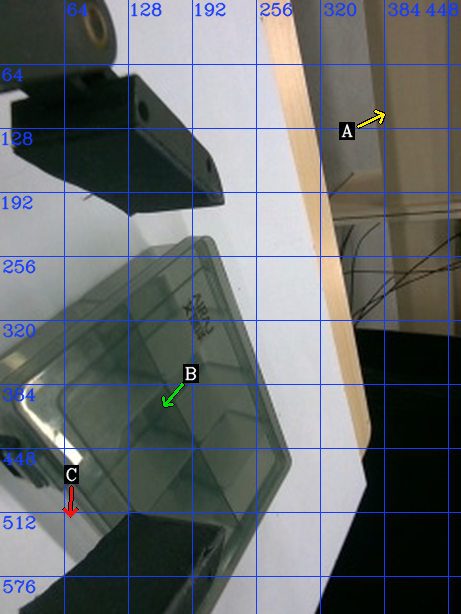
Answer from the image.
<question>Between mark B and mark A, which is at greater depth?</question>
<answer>Mark A.</answer>
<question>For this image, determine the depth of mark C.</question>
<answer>8.6 inches.</answer>
